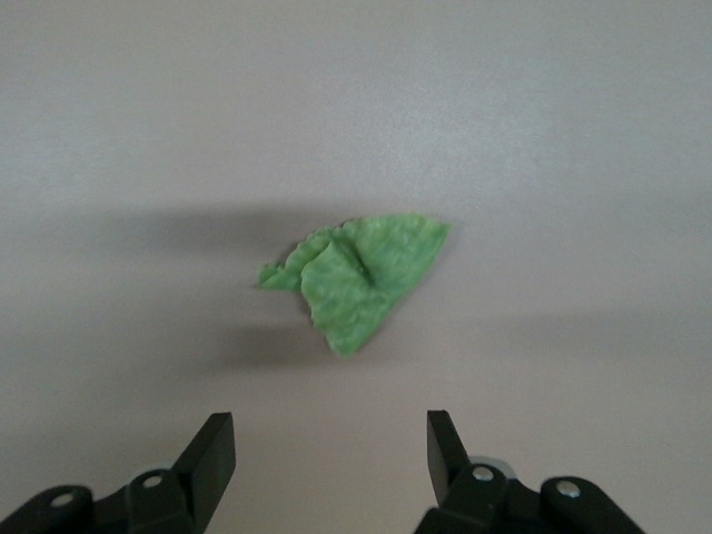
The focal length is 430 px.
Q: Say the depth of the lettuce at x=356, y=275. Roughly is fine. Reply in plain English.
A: The lettuce at x=356, y=275 appears at a camera distance of 293 mm.
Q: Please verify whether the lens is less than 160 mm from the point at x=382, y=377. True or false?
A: False.
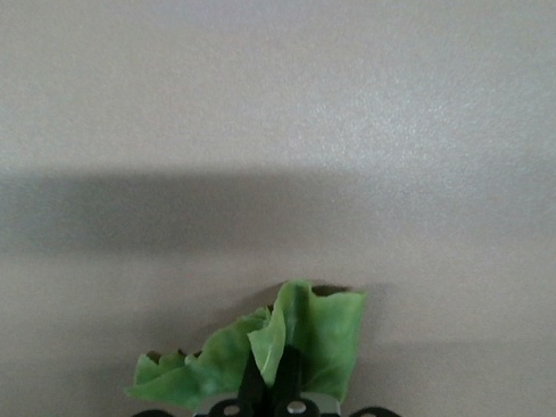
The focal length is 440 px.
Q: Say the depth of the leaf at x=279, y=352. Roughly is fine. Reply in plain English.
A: The leaf at x=279, y=352 appears at a camera distance of 143 mm.
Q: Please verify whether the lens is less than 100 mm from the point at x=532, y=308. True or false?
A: False.
